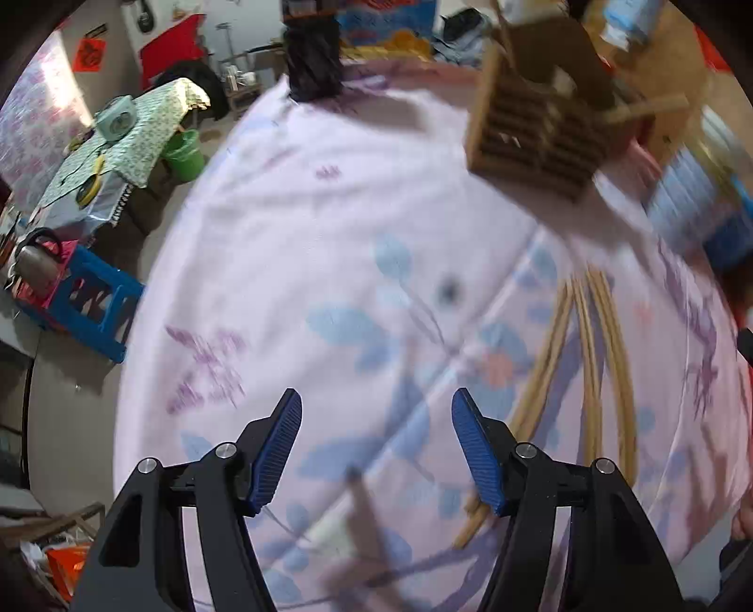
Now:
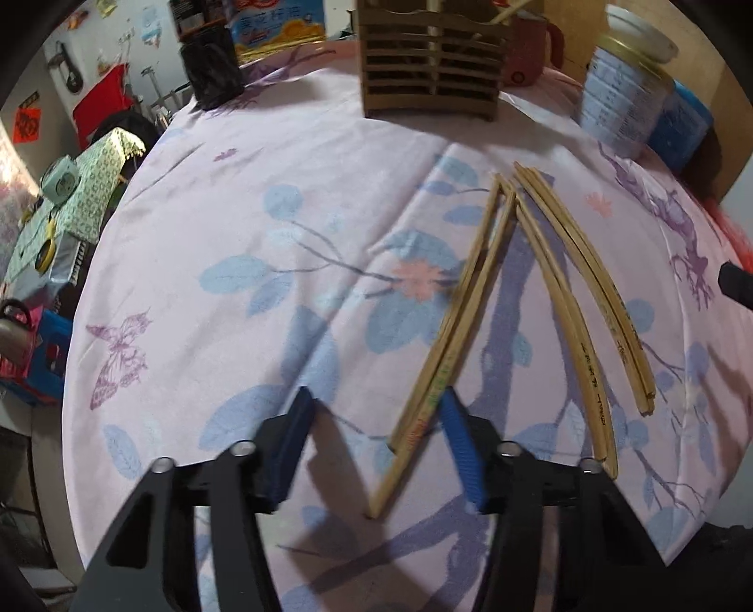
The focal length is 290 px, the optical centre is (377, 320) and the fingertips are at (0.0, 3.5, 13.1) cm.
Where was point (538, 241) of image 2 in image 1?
[589, 347]
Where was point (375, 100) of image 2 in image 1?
[483, 160]
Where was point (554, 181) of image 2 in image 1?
[614, 283]
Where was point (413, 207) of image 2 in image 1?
[504, 299]
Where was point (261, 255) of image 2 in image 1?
[371, 313]
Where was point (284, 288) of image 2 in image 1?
[391, 353]
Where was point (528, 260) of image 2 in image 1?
[576, 363]
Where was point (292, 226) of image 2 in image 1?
[401, 291]
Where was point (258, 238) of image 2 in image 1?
[368, 292]
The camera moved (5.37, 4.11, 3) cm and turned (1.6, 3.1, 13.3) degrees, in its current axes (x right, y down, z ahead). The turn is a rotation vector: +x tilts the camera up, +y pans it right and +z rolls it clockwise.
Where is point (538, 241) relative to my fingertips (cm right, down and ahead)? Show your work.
Match in image 1: (589, 347)
Lens distortion: too large to triangulate
Depth by eye: about 16.5 cm
Right of the camera: about 10.6 cm
Down from the camera: about -5.2 cm
Offset = (right, down, depth) - fingertips = (10.6, -5.2, 16.5) - (0.0, 3.5, 13.1) = (10.6, -8.7, 3.4) cm
Between the fingers? no
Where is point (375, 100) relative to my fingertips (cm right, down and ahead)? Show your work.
Match in image 1: (483, 160)
Lens distortion: too large to triangulate
Depth by eye: about 21.7 cm
Right of the camera: about -0.3 cm
Down from the camera: about -20.9 cm
Offset = (right, down, depth) - fingertips = (-0.3, -20.9, 21.7) - (0.0, 3.5, 13.1) = (-0.3, -24.4, 8.6) cm
Between the fingers? no
